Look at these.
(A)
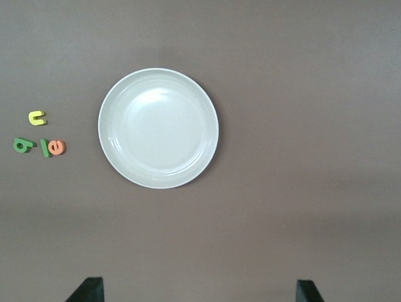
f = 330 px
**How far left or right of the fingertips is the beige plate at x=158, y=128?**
9.8 centimeters left.

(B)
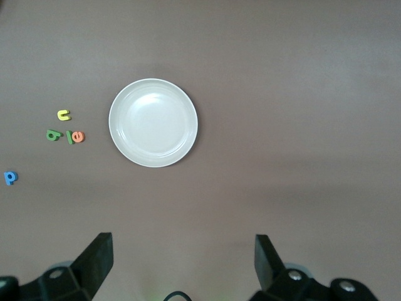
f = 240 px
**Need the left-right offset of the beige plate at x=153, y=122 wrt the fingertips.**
9.7 centimeters left.

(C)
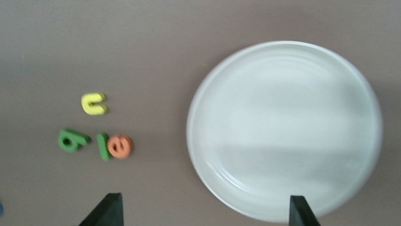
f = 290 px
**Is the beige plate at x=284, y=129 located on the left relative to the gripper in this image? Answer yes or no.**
No.

